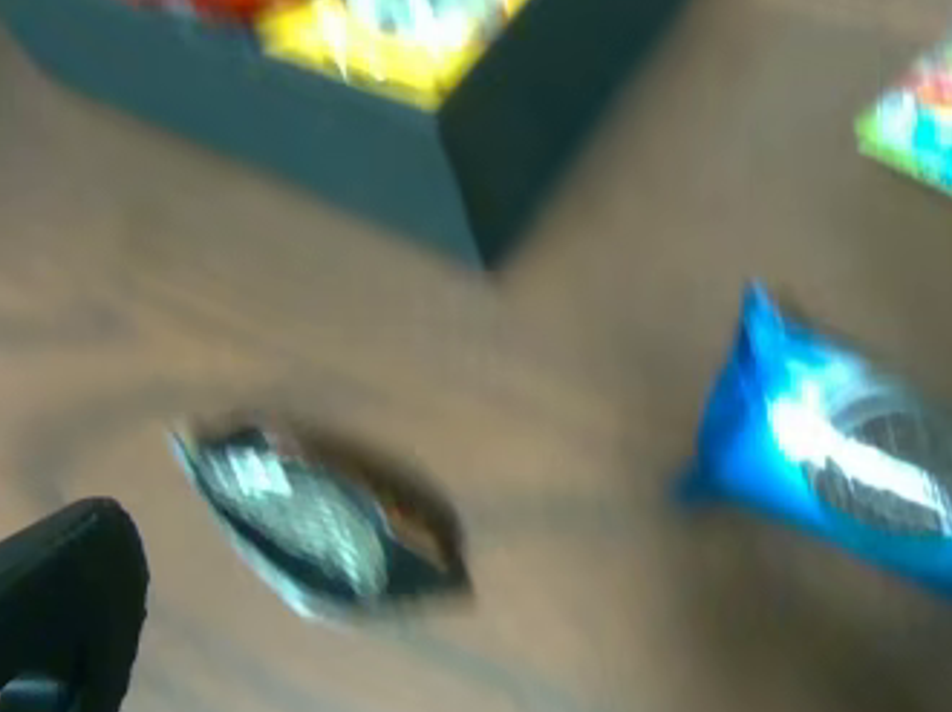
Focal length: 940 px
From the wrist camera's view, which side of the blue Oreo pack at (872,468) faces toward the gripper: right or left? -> Left.
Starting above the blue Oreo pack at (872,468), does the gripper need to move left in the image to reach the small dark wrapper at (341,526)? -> Yes.
